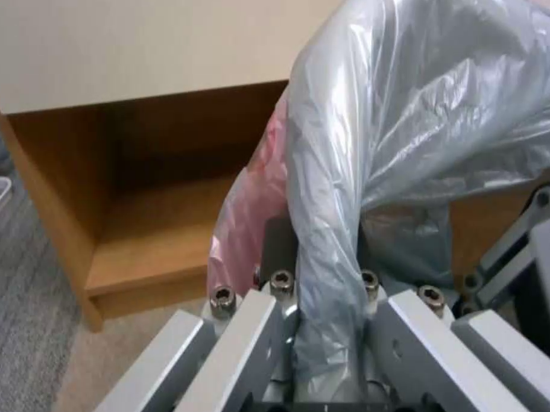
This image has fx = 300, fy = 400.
Pick the farther one: the spot at x=199, y=104 or the spot at x=252, y=339.
Answer:
the spot at x=199, y=104
Of the spot at x=167, y=191 and the spot at x=140, y=312, which has the smaller depth?
Answer:
the spot at x=140, y=312
At what distance from the camera does the spot at x=425, y=314 appear?
Answer:
roughly 8 centimeters
does the spot at x=41, y=346 sit closer to the lens than the spot at x=203, y=108 does
Write 1 for yes and 0 for no.
Answer:
1
Let me check the distance from the spot at x=203, y=108 to the spot at x=425, y=314.
Answer:
roughly 61 centimeters
How much distance lies between the spot at x=167, y=191 and the spot at x=199, y=104, point to point?
Answer:
roughly 16 centimeters
